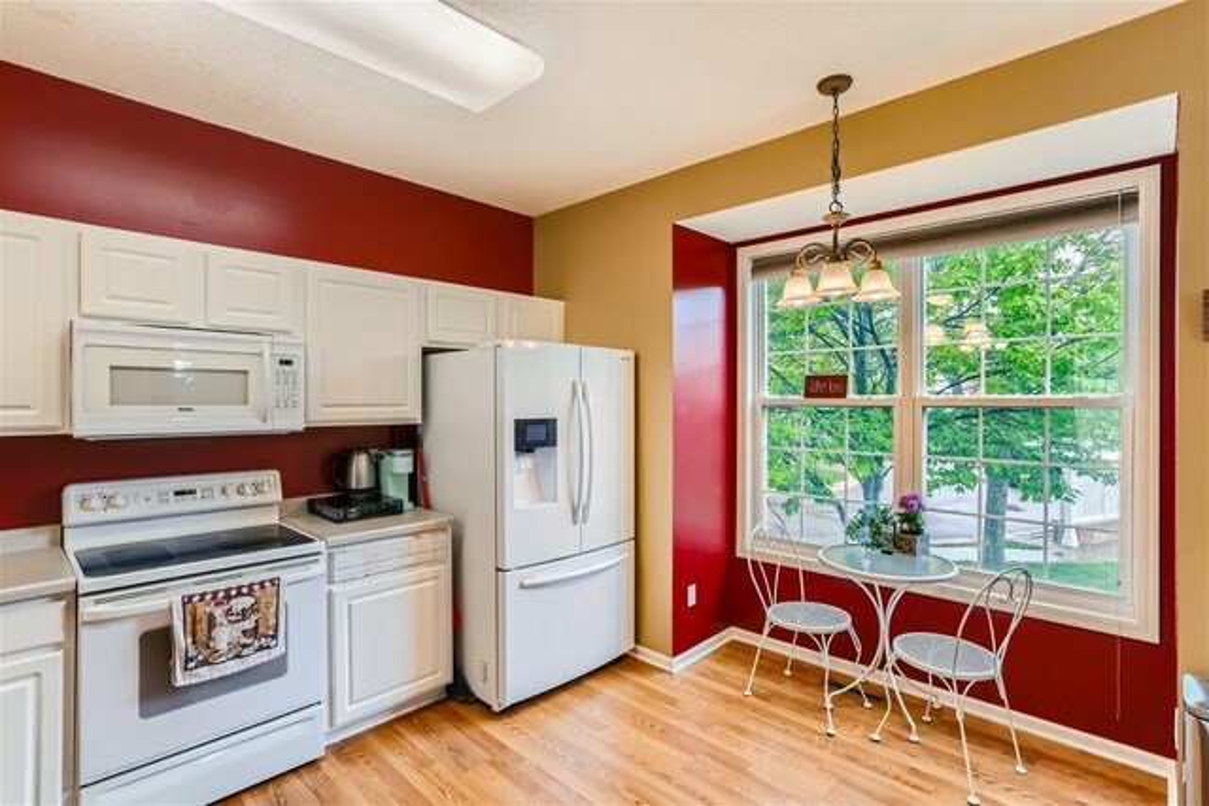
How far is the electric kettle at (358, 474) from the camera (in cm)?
297.1
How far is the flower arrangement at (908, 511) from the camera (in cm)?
274.2
